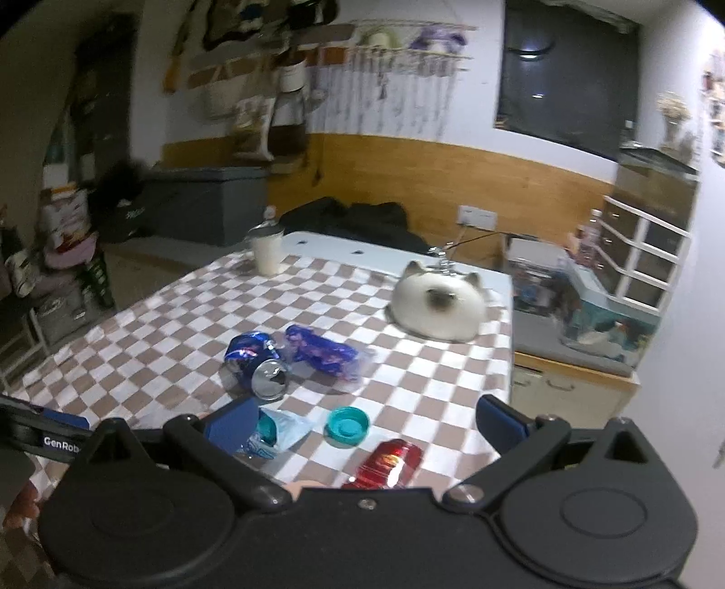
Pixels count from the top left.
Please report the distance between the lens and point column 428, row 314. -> 0.553 m.
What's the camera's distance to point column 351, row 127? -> 1.403 m.
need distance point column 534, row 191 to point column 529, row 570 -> 1.501 m.
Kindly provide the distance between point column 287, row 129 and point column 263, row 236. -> 1.067 m.
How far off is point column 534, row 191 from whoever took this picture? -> 1.251 m.
